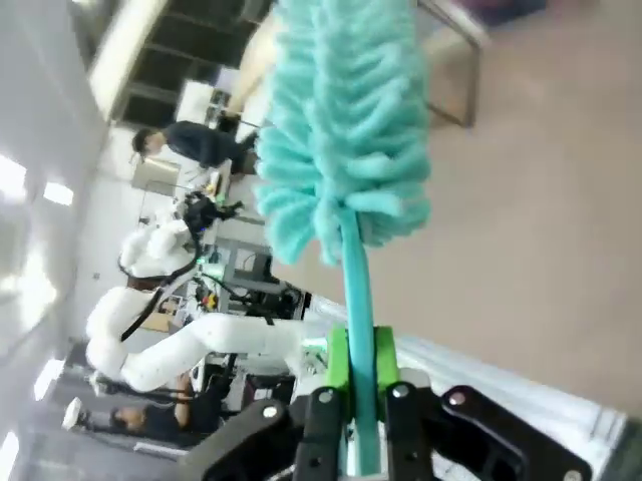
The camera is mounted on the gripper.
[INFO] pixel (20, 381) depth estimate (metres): 2.792
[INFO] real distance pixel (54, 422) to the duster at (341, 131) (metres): 4.692
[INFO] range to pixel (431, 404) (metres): 0.099
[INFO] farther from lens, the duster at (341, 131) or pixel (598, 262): pixel (598, 262)
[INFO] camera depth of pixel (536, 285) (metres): 0.422
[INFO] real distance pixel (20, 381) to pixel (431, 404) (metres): 4.347
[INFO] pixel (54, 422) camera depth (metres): 3.126
